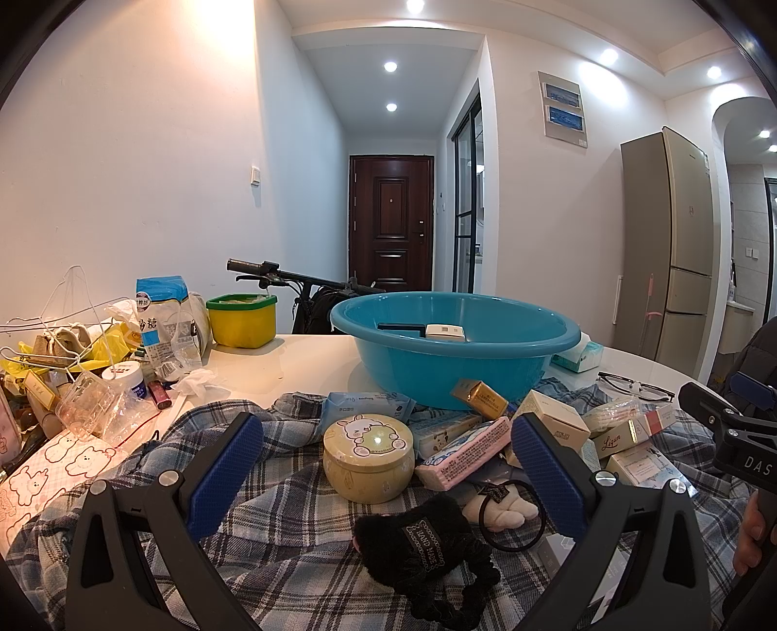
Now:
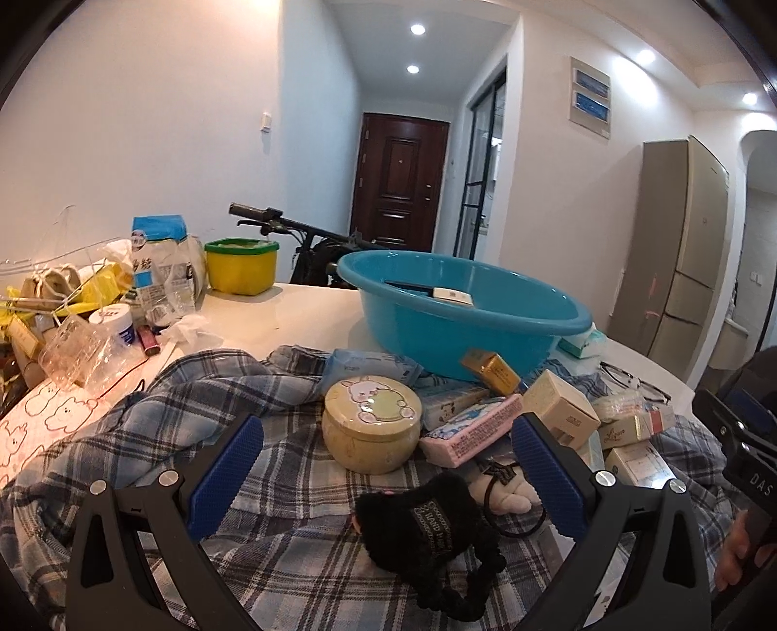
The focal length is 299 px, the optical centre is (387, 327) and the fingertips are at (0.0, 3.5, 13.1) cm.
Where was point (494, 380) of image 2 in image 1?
[482, 407]
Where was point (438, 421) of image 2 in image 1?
[432, 450]
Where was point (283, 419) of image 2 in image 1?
[289, 459]
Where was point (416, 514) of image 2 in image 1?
[407, 532]
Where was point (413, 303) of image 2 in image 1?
[400, 344]
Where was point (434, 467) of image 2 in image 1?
[430, 492]
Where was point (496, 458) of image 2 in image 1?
[491, 479]
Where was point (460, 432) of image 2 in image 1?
[448, 458]
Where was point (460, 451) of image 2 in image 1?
[450, 475]
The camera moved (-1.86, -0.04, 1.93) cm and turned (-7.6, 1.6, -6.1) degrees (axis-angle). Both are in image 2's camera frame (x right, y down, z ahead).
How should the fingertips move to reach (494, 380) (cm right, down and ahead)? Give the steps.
Match in image 1: (482, 407)
Lens distortion: small
With the camera's turn undone = (482, 407) rotated by (7.6, -1.6, 6.1) degrees = (464, 374)
Parallax in x = 464 − 494 = -30 px
Pixels from centre = 464 − 387 = 77 px
Depth = (focal length × move right − pixels from centre × move ahead) ÷ parallax = (299 × (-1.86) − 77 × 1.93) ÷ (-30) = (-556.14 − 148.61) ÷ (-30) = -704.75 ÷ (-30) = 23.5 cm
Right of the camera ≈ 8.9 cm
Down from the camera ≈ 4.4 cm
From the fingertips = (right, down, depth) − fingertips = (8.9, 4.4, 23.5) − (0.0, 3.5, 13.1) = (8.9, 0.9, 10.4) cm
If I closed now, would that point be between the fingertips? no
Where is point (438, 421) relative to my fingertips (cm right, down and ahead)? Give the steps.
Match in image 1: (432, 450)
Lens distortion: small
With the camera's turn undone = (432, 450) rotated by (7.6, -1.6, 6.1) degrees = (411, 409)
Parallax in x = 411 − 438 = -27 px
Pixels from centre = 411 − 387 = 24 px
Depth = (focal length × move right − pixels from centre × move ahead) ÷ parallax = (299 × (-1.86) − 24 × 1.93) ÷ (-27) = (-556.14 − 46.32) ÷ (-27) = -602.46 ÷ (-27) = 22.3 cm
Right of the camera ≈ 3.9 cm
Down from the camera ≈ 7.3 cm
From the fingertips = (right, down, depth) − fingertips = (3.9, 7.3, 22.3) − (0.0, 3.5, 13.1) = (3.9, 3.8, 9.2) cm
If I closed now, would that point be between the fingertips? no
